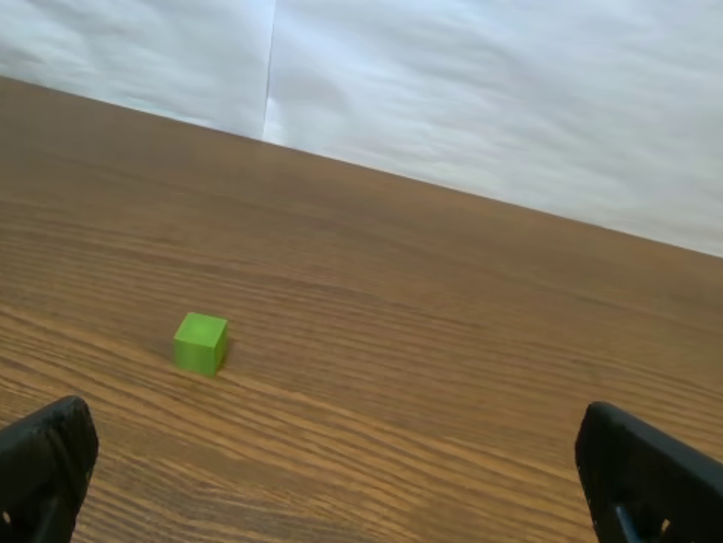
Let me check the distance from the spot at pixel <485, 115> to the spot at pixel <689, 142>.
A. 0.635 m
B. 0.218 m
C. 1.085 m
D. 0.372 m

B. 0.218 m

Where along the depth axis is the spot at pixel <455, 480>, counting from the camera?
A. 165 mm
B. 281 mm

B. 281 mm

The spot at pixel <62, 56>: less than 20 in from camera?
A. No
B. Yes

A. No

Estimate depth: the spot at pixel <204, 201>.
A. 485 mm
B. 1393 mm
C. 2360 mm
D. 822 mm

A. 485 mm

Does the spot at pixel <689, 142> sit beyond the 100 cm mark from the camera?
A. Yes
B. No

B. No

